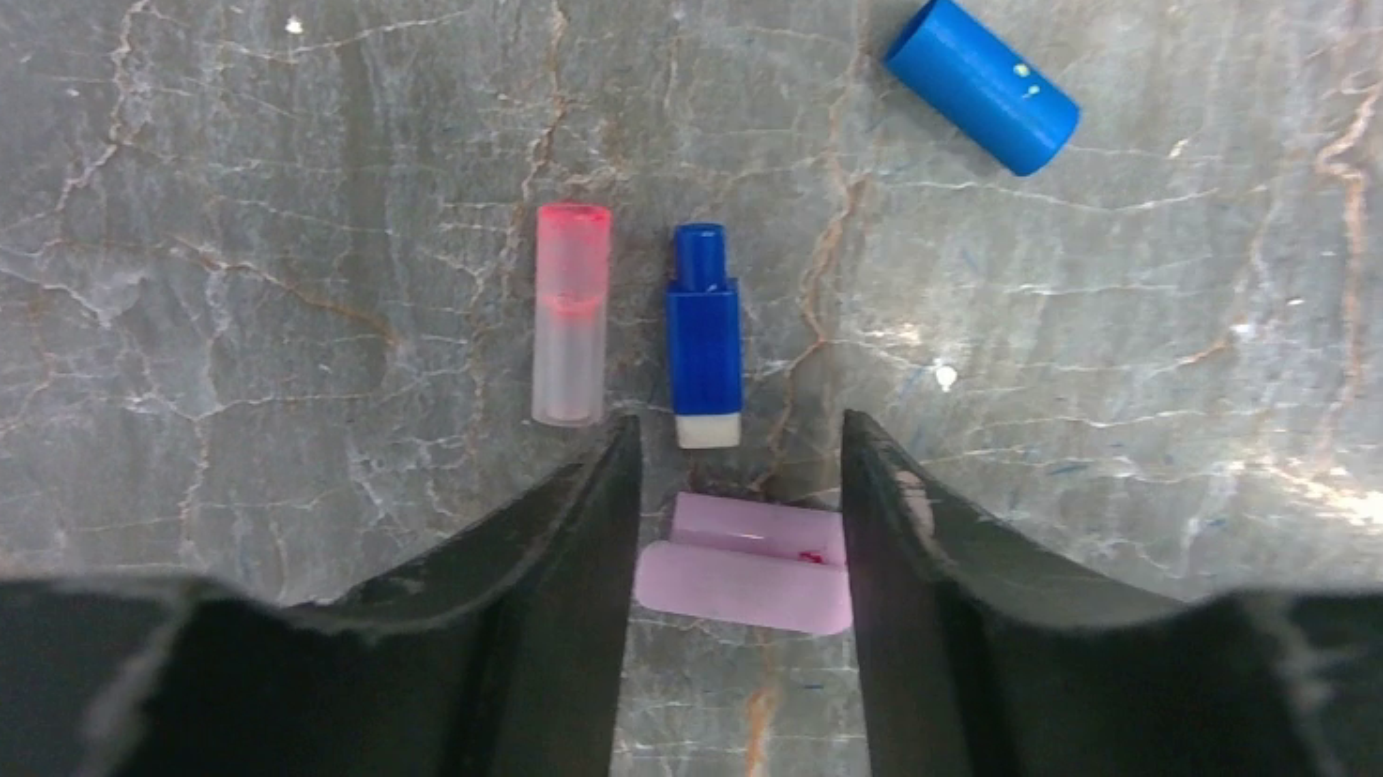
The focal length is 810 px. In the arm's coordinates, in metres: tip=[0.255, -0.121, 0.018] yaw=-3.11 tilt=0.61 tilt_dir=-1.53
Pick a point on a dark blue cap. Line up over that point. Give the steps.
Dark blue cap: at (972, 77)
Where the gripper would land: (739, 430)
Gap right in the image: about 0.038 m
Gap up in the image: about 0.062 m
Image right, in the arm's axes = (cos(yaw), sin(yaw)) = (cos(-3.11), sin(-3.11)) = (-1.000, -0.032)
Image up, in the arm's axes = (-sin(yaw), cos(yaw)) = (0.032, -1.000)
Move = gap right * image right + gap up * image up = 0.038 * (-1.000, -0.032) + 0.062 * (0.032, -1.000) = (-0.036, -0.063) m
Goal = tip + move = (0.255, -0.121) + (-0.036, -0.063) = (0.219, -0.184) m
Length of the move = sqrt((-0.036)^2 + (-0.063)^2) = 0.073 m
Lined up before the move (within 0.02 m)? 0.073 >= 0.02, so no
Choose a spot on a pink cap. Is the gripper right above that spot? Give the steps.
Pink cap: at (575, 224)
Where the gripper would land: (739, 430)
Gap right in the image: about -0.027 m
Gap up in the image: about 0.039 m
Image right, in the arm's axes = (cos(yaw), sin(yaw)) = (cos(-3.11), sin(-3.11)) = (-1.000, -0.032)
Image up, in the arm's axes = (-sin(yaw), cos(yaw)) = (0.032, -1.000)
Move = gap right * image right + gap up * image up = -0.027 * (-1.000, -0.032) + 0.039 * (0.032, -1.000) = (0.028, -0.038) m
Goal = tip + move = (0.255, -0.121) + (0.028, -0.038) = (0.283, -0.159) m
Length of the move = sqrt(0.028^2 + (-0.038)^2) = 0.047 m
Lined up (within 0.02 m)? 0.047 >= 0.02, so no
